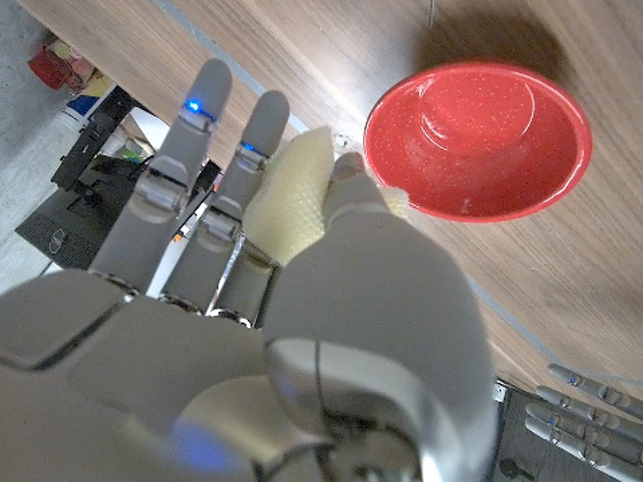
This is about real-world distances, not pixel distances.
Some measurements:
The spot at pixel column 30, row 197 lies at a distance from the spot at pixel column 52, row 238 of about 54.3 cm.
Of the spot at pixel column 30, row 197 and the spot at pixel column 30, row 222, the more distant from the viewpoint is the spot at pixel column 30, row 197.
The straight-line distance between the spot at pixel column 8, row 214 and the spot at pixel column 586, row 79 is 154.0 cm.
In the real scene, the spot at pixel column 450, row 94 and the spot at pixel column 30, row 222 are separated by 113.1 cm, point to point.
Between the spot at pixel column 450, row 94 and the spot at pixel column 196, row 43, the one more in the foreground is the spot at pixel column 450, row 94.
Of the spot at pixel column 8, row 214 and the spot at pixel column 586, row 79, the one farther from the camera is the spot at pixel column 8, row 214.
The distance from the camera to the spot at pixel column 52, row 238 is 71.4 cm.
